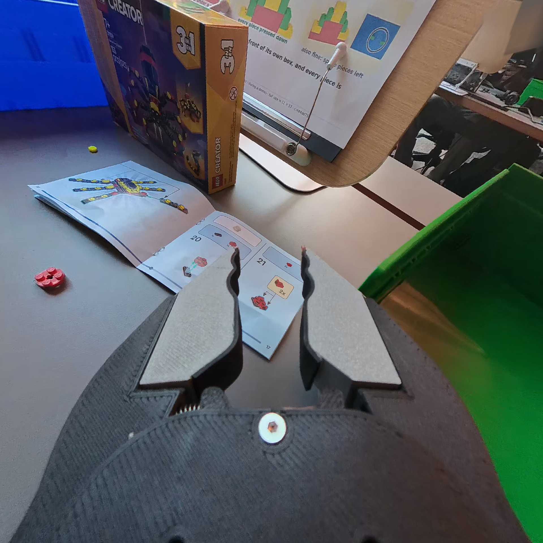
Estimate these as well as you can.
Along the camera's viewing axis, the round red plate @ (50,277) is 170 mm out.
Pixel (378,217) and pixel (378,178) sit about 114 mm from each other.
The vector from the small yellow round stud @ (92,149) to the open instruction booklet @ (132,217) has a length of 143 mm.
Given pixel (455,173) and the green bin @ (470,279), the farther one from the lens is pixel (455,173).
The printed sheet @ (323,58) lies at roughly 212 mm from the camera.
